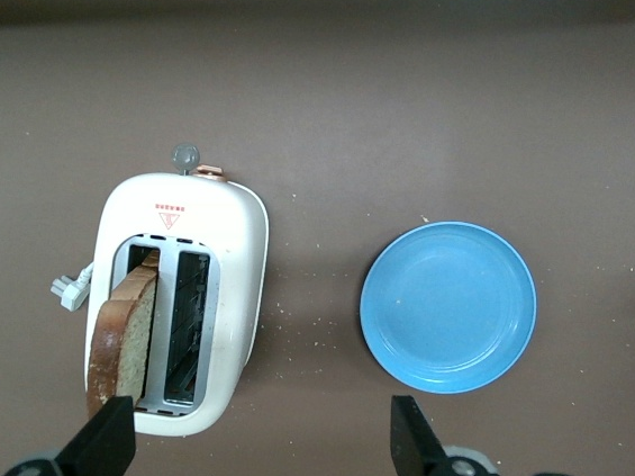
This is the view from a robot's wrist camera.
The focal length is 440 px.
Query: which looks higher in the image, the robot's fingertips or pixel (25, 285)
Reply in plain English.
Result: Pixel (25, 285) is higher in the image.
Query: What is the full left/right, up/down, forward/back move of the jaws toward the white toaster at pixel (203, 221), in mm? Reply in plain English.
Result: Looks like 60 millimeters to the left, 61 millimeters up and 189 millimeters forward.
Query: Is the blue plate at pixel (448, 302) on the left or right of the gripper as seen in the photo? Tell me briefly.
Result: Right for the blue plate.
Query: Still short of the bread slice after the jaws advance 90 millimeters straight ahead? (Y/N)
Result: Y
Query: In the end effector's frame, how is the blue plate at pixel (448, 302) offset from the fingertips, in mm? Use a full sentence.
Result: Shift 193 millimeters to the right, 40 millimeters down and 340 millimeters forward.
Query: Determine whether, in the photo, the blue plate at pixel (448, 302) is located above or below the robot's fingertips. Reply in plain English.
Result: In the photo, the blue plate at pixel (448, 302) is above the robot's fingertips.
